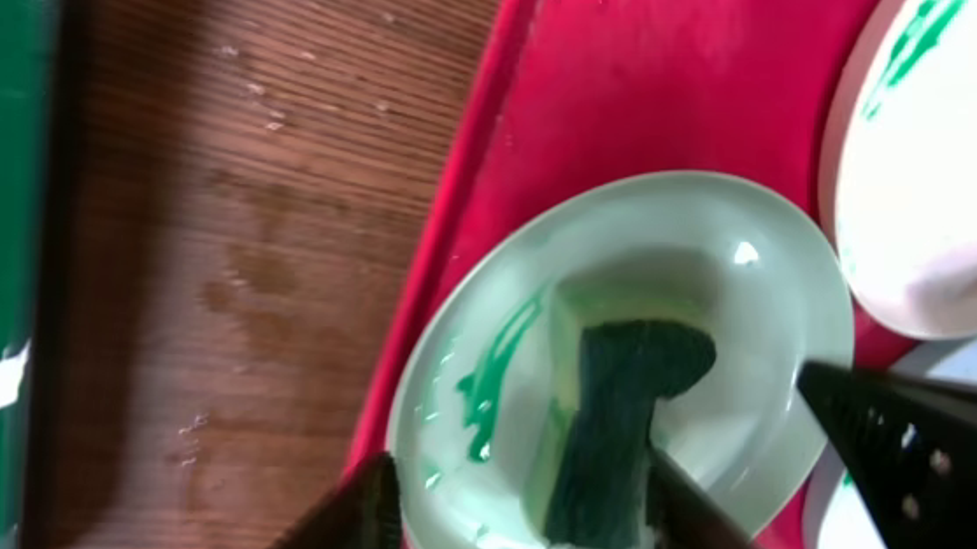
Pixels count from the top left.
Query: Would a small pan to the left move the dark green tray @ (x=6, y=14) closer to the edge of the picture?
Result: No
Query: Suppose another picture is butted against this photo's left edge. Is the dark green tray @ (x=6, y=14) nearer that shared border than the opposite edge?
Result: Yes
